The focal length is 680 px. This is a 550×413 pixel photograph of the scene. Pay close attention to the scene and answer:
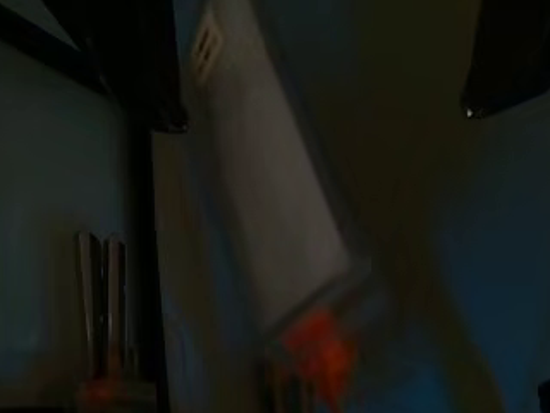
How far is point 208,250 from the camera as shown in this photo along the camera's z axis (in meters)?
0.200

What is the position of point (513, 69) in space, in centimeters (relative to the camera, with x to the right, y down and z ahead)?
(3.3, -1.9, 9.6)

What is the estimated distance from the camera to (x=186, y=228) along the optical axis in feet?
0.645

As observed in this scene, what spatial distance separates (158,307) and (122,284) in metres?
0.014

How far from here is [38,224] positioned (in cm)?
15.9

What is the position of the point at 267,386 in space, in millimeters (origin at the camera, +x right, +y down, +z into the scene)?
(-2, 53, 201)

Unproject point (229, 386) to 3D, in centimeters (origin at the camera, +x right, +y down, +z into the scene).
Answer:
(-1.3, 5.1, 19.2)

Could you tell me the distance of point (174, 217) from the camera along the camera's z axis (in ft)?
0.640

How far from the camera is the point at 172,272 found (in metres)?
0.189

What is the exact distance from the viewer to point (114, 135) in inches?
7.30

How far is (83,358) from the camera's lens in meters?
0.157

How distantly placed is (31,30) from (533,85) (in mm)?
130

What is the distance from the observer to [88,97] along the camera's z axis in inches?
7.17

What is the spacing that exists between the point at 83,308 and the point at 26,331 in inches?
0.65

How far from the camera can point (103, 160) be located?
0.592 ft

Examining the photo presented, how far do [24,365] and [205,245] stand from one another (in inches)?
2.68
